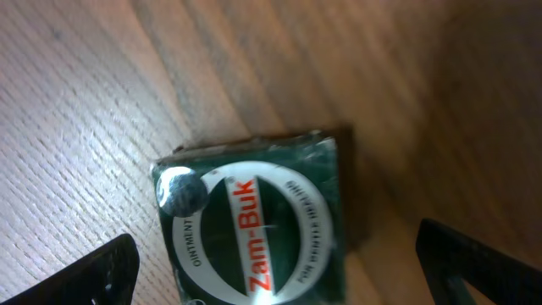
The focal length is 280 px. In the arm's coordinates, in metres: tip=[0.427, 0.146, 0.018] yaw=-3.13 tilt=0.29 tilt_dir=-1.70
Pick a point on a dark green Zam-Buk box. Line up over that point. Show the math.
Dark green Zam-Buk box: pixel (249, 198)
Where the gripper would land: (267, 251)
Error right in the picture ≈ -0.007 m
Error up in the picture ≈ 0.019 m
Picture right, in the arm's axes = (cos(yaw), sin(yaw)) = (cos(-3.13), sin(-3.13)) = (-1.000, -0.012)
Picture up, in the arm's axes = (-sin(yaw), cos(yaw)) = (0.012, -1.000)
Move = error right · picture right + error up · picture up = -0.007 · (-1.000, -0.012) + 0.019 · (0.012, -1.000) = (0.007, -0.019) m
Target = tip + move = (0.427, 0.146) + (0.007, -0.019) = (0.434, 0.127) m
Length of the move = √(0.007² + (-0.019)²) = 0.02025 m
Lined up already (within 0.02 m)? 0.02025 ≥ 0.02, so no
